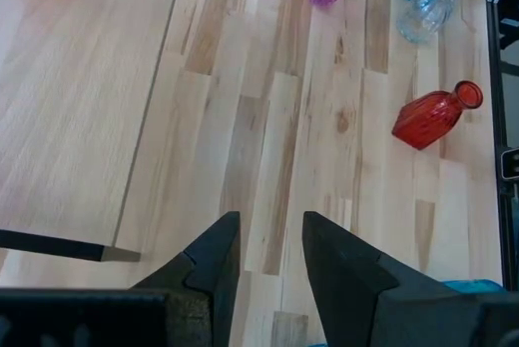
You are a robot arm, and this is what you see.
Prompt: is the red vase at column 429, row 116 on the left or right of the robot's hand in this shot?
Response: right

Prompt: If the camera-carrying gripper advances 80 cm, do the fingertips stop short of the point even with the red vase?
Response: nope

